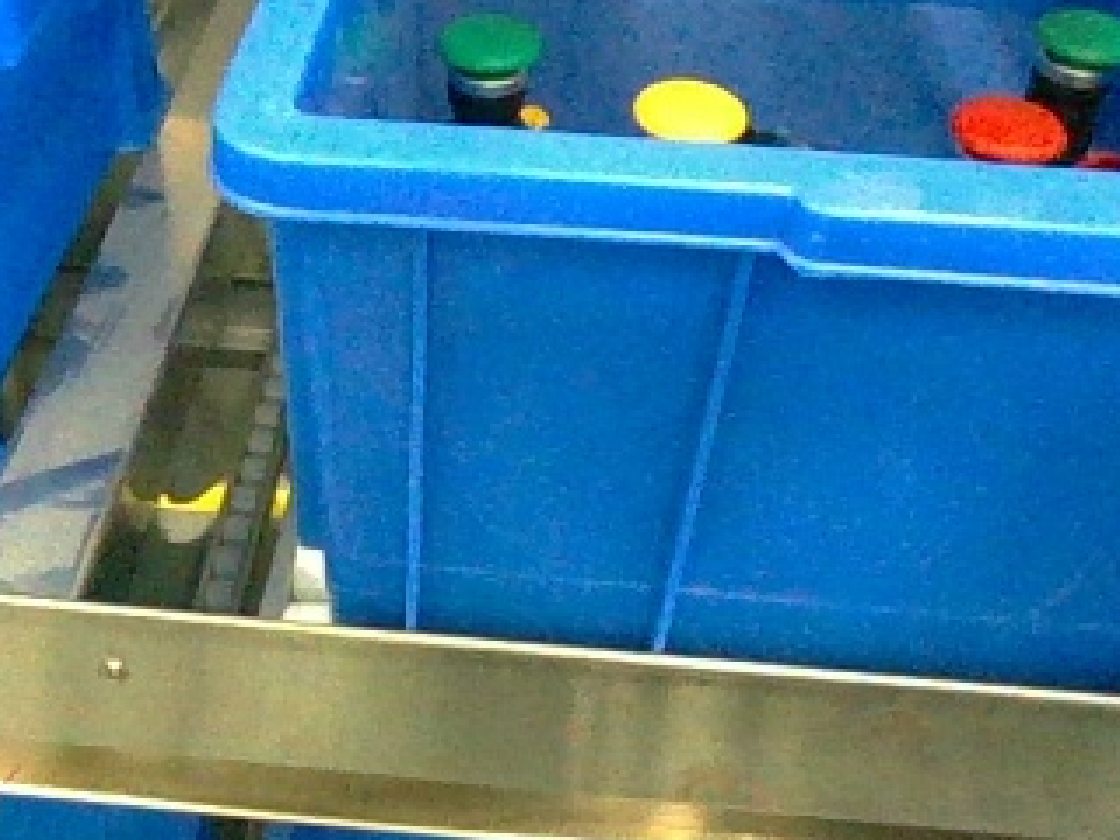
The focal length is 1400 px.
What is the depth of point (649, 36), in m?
0.745
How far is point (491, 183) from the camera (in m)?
0.281
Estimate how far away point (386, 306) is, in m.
0.313
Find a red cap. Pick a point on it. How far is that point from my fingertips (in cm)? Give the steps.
Where the fingertips would meet: at (546, 746), depth ≈ 10.2 cm
Red cap: at (999, 127), depth ≈ 56.1 cm
Ahead = object depth - fingertip depth = 56.1 - 10.2 = 45.9 cm
Right of the fingertips ≈ 22.3 cm
Down from the fingertips ≈ -15.2 cm
Total distance = sqrt(ahead^2 + right^2 + down^2) = sqrt(45.9^2 + 22.3^2 + (-15.2)^2) = 53.2 cm
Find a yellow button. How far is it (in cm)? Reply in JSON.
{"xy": [680, 110], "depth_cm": 56.6}
